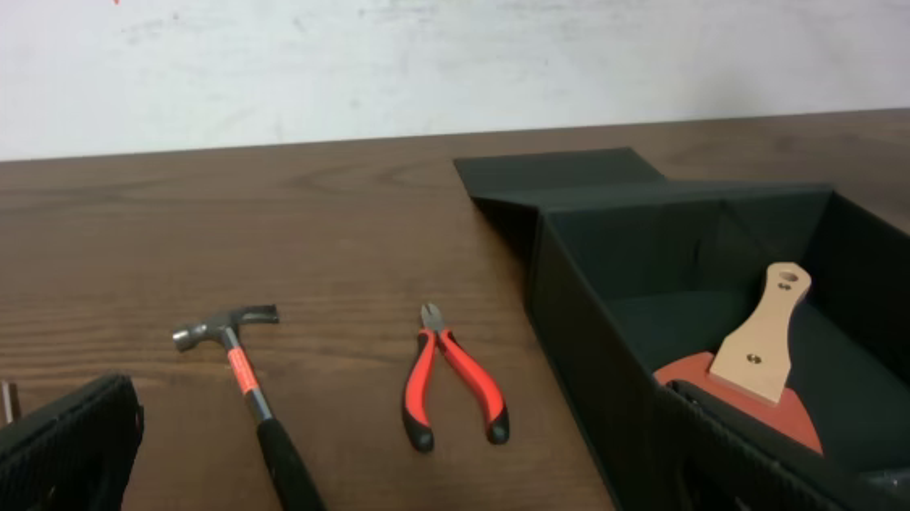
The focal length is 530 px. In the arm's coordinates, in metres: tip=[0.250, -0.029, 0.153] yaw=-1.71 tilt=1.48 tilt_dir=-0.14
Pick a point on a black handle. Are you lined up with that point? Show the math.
Black handle: pixel (290, 477)
Where the gripper would land if lowered straight down: below the picture
Error right in the picture ≈ -0.054 m
Error up in the picture ≈ 0.087 m
Picture right, in the arm's axes = (cos(yaw), sin(yaw)) = (cos(-1.71), sin(-1.71)) = (-0.139, -0.990)
Picture up, in the arm's axes = (-sin(yaw), cos(yaw)) = (0.990, -0.139)
Move = error right × picture right + error up × picture up = -0.054 × (-0.139, -0.990) + 0.087 × (0.990, -0.139) = (0.094, 0.041) m
Target = tip + move = (0.250, -0.029) + (0.094, 0.041) = (0.344, 0.012) m
Length of the move = √(0.094² + 0.041²) = 0.103 m
Lined up (within 0.02 m)? 0.103 ≥ 0.02, so no
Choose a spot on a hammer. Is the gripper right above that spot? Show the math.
Hammer: pixel (219, 330)
Where the gripper would land if lowered straight down: below the picture
Error right in the picture ≈ -0.117 m
Error up in the picture ≈ 0.190 m
Picture right, in the arm's axes = (cos(yaw), sin(yaw)) = (cos(-1.71), sin(-1.71)) = (-0.139, -0.990)
Picture up, in the arm's axes = (-sin(yaw), cos(yaw)) = (0.990, -0.139)
Move = error right × picture right + error up × picture up = -0.117 × (-0.139, -0.990) + 0.190 × (0.990, -0.139) = (0.204, 0.089) m
Target = tip + move = (0.250, -0.029) + (0.204, 0.089) = (0.454, 0.060) m
Length of the move = √(0.204² + 0.089²) = 0.223 m
Lined up (within 0.02 m)? 0.223 ≥ 0.02, so no
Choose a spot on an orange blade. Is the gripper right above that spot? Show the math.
Orange blade: pixel (786, 416)
Where the gripper would land if lowered straight down: below the picture
Error right in the picture ≈ 0.194 m
Error up in the picture ≈ 0.109 m
Picture right, in the arm's axes = (cos(yaw), sin(yaw)) = (cos(-1.71), sin(-1.71)) = (-0.139, -0.990)
Picture up, in the arm's axes = (-sin(yaw), cos(yaw)) = (0.990, -0.139)
Move = error right × picture right + error up × picture up = 0.194 × (-0.139, -0.990) + 0.109 × (0.990, -0.139) = (0.081, -0.207) m
Target = tip + move = (0.250, -0.029) + (0.081, -0.207) = (0.331, -0.236) m
Length of the move = √(0.081² + (-0.207)²) = 0.222 m
Lined up (within 0.02 m)? 0.222 ≥ 0.02, so no
